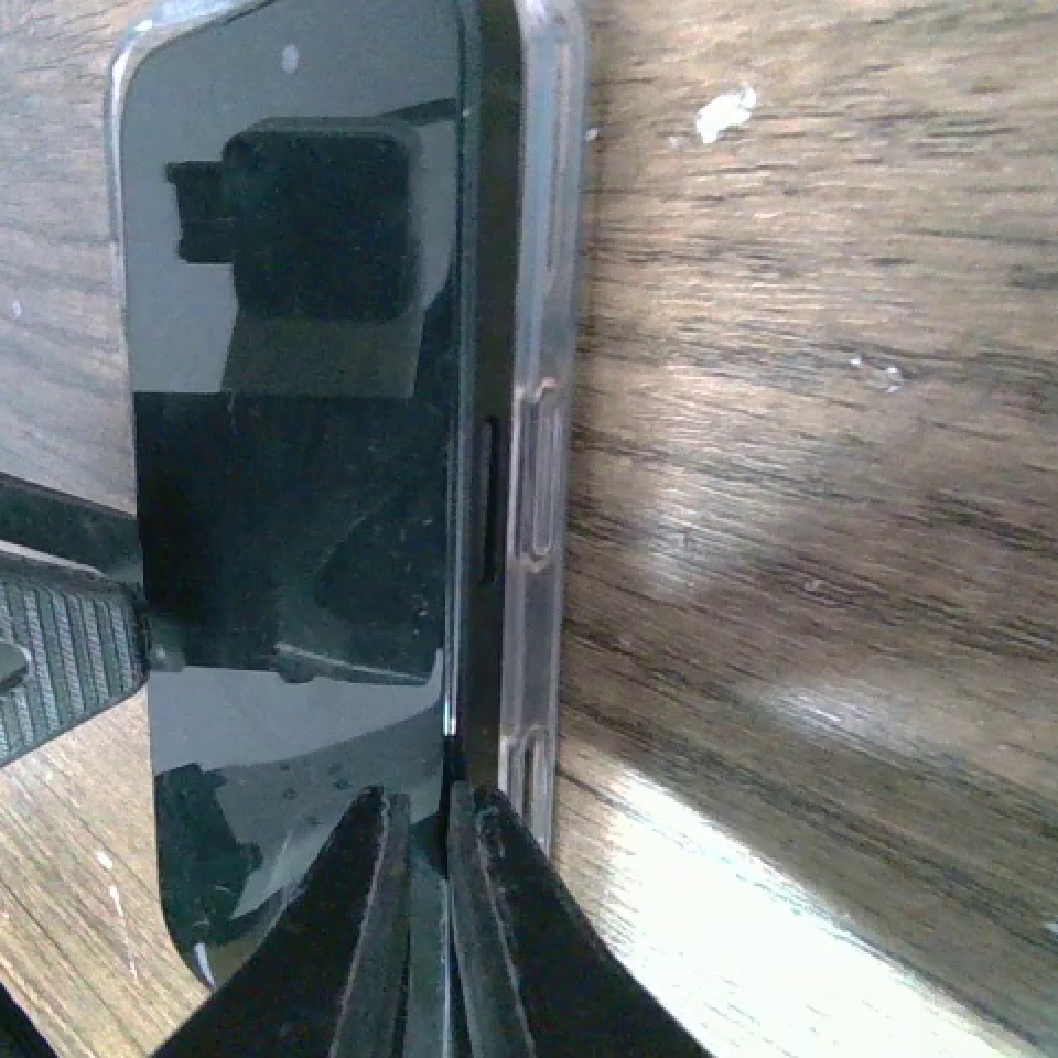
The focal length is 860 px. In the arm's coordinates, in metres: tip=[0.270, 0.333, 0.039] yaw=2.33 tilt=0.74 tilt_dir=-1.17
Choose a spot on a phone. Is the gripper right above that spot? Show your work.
Phone: pixel (347, 175)
Spot straight below the gripper: (448, 827)
Offset right in the picture ≈ -0.015 m
Offset up in the picture ≈ 0.072 m
Picture right, in the arm's axes = (cos(yaw), sin(yaw)) = (cos(2.33), sin(2.33)) = (-0.688, 0.725)
Picture up, in the arm's axes = (-sin(yaw), cos(yaw)) = (-0.725, -0.688)
Move = offset right * picture right + offset up * picture up = -0.015 * (-0.688, 0.725) + 0.072 * (-0.725, -0.688) = (-0.042, -0.060) m
New position = tip + move = (0.270, 0.333) + (-0.042, -0.060) = (0.228, 0.273) m
Length of the move = sqrt((-0.042)^2 + (-0.060)^2) = 0.073 m
Lined up (within 0.02 m)? 0.073 >= 0.02, so no
